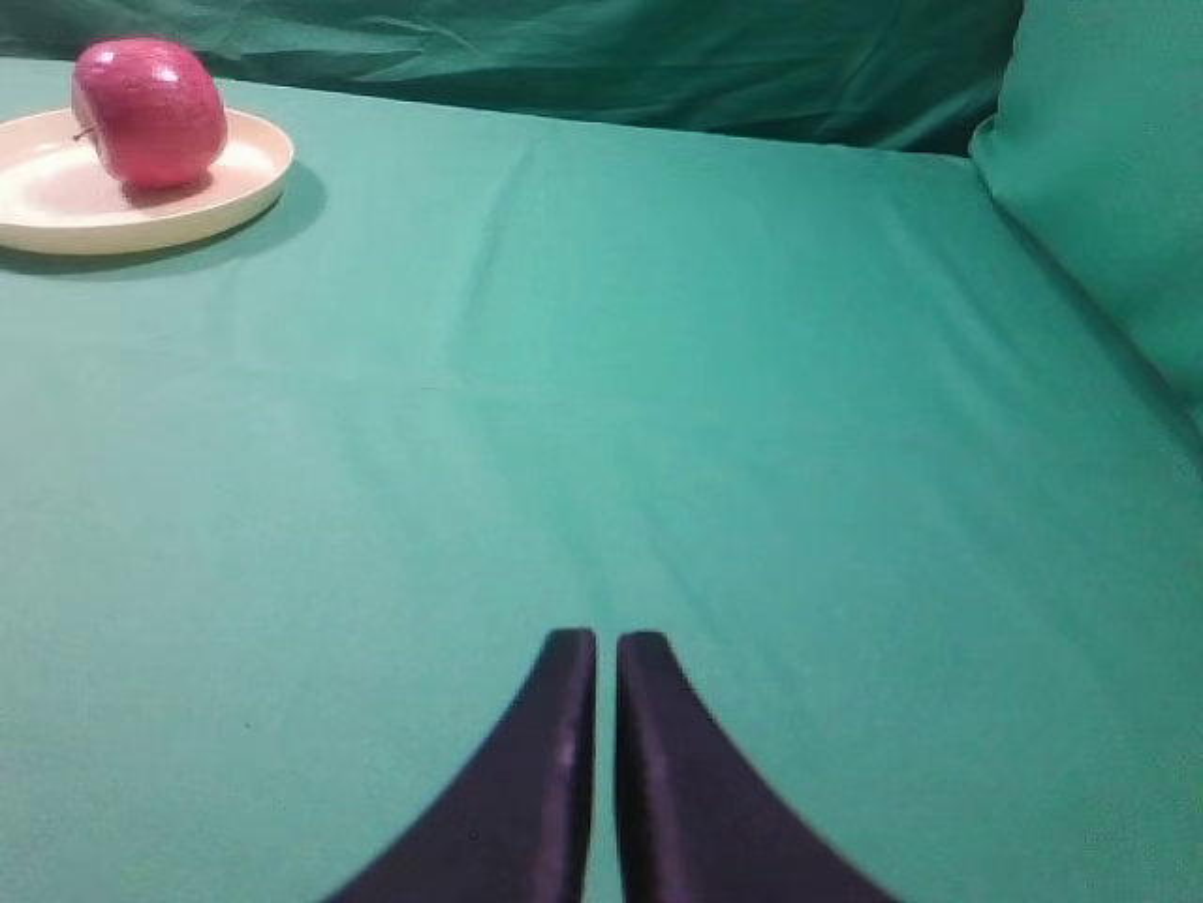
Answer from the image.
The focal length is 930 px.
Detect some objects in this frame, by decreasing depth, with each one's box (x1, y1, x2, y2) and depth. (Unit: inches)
beige plate: [0, 109, 293, 256], 20.4 in
red apple: [73, 38, 227, 190], 18.8 in

